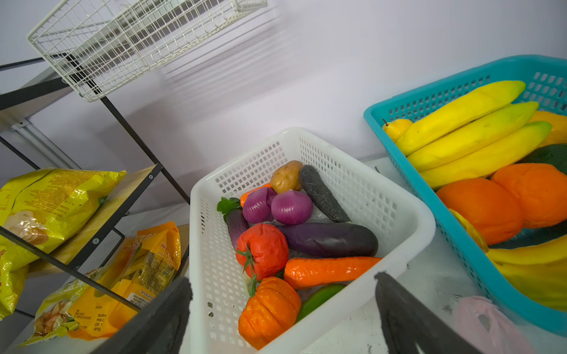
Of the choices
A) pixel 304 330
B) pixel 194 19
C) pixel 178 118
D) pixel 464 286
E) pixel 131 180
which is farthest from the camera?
pixel 178 118

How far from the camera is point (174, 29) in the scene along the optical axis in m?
0.36

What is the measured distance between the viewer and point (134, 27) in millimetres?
346

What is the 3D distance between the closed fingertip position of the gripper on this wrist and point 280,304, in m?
0.15

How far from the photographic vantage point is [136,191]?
339mm

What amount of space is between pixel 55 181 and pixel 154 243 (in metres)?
0.17

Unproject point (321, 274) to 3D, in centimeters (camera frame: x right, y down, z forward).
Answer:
(5.3, 12.4, 25.5)

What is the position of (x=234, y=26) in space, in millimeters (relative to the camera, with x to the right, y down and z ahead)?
(-81, -243, 355)

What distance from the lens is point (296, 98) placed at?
0.42 metres

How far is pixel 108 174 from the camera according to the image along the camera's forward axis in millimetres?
329

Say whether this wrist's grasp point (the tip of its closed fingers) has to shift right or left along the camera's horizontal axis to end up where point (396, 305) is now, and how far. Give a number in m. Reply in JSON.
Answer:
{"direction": "right", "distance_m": 0.046}

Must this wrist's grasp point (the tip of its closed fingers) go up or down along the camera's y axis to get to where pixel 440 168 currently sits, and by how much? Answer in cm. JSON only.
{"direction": "up", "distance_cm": 5.4}

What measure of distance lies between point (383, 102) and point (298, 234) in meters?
0.28

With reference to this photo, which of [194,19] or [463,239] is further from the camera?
[194,19]

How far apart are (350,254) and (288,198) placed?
12.7 cm

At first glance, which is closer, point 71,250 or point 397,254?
point 397,254

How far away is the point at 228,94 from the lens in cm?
43.2

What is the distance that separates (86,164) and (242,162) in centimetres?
55.2

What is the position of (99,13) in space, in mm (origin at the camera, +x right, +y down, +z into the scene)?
(-324, -264, 354)

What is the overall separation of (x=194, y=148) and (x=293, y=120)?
0.27 metres

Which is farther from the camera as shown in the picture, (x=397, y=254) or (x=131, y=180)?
(x=131, y=180)

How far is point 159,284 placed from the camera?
0.35m

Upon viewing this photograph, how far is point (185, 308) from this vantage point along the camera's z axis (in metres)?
0.09

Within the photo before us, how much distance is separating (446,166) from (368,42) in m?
0.23

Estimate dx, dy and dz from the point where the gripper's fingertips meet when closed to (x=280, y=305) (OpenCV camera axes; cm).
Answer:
(0.2, 8.9, 12.6)

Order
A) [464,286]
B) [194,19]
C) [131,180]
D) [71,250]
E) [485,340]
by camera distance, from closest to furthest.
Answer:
[485,340], [464,286], [71,250], [194,19], [131,180]

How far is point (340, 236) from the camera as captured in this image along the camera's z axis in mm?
268
